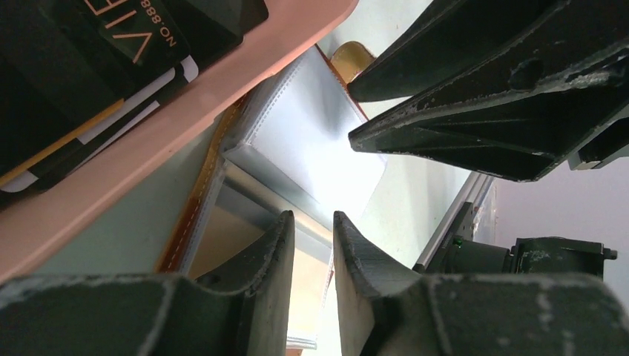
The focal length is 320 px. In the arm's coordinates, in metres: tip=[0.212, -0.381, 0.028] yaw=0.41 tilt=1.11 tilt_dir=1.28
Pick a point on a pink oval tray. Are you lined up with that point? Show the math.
Pink oval tray: at (42, 220)
Where the gripper would land if it went straight down: (300, 214)
Offset right in the picture ≈ -0.098 m
Offset up in the picture ≈ 0.020 m
Picture right, in the arm's axes = (cos(yaw), sin(yaw)) = (cos(0.41), sin(0.41)) = (0.917, 0.399)
Picture up, in the arm's axes = (-sin(yaw), cos(yaw)) = (-0.399, 0.917)
Move = offset right × picture right + offset up × picture up = -0.098 × (0.917, 0.399) + 0.020 × (-0.399, 0.917) = (-0.098, -0.021) m
New position = tip + move = (0.212, -0.381) + (-0.098, -0.021) = (0.114, -0.402) m
Distance to move = √((-0.098)² + (-0.021)²) = 0.100 m
Lined up (within 0.02 m)? 0.100 ≥ 0.02, so no
